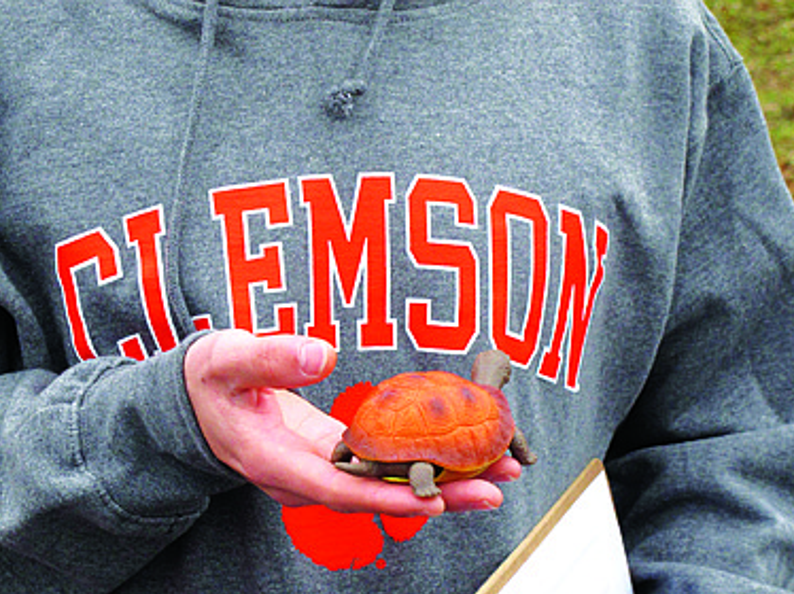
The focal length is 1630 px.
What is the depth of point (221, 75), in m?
0.99
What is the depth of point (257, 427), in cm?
83.1
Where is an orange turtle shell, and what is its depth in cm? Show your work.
Location: (432, 423)
Opposite edges: (353, 421), (512, 423)
Size in the image = √((512 − 353)² + (423 − 421)²) = 159 px
Real size ≈ 8.8 cm
Depth = focal length × real size ÷ size in the image = 1630 × 8.8 ÷ 159 = 90.2 cm
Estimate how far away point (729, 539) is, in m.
1.07
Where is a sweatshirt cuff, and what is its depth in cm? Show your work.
Location: (149, 442)
Opposite edges: (115, 361), (185, 520)
Size in the image = √((185 − 115)² + (520 − 361)²) = 174 px
Real size ≈ 9.3 cm
Depth = focal length × real size ÷ size in the image = 1630 × 9.3 ÷ 174 = 87.1 cm
